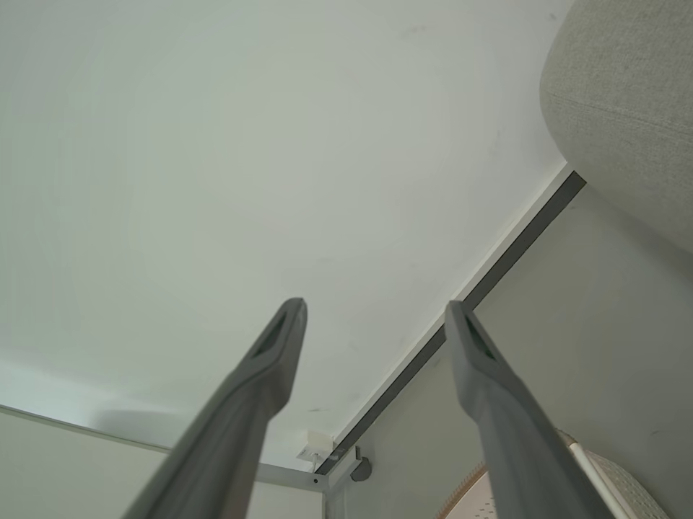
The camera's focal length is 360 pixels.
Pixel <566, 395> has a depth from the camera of 51.5 cm.
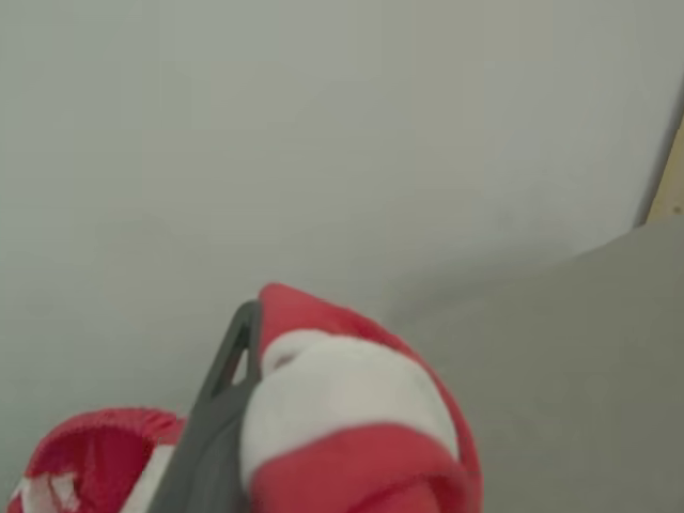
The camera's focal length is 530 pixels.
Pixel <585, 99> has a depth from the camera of 78.4 cm.
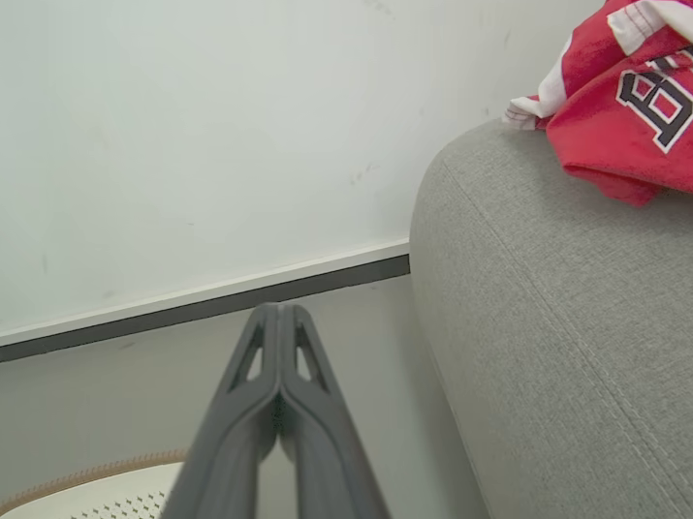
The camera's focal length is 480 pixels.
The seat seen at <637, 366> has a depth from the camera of 23.2 cm.
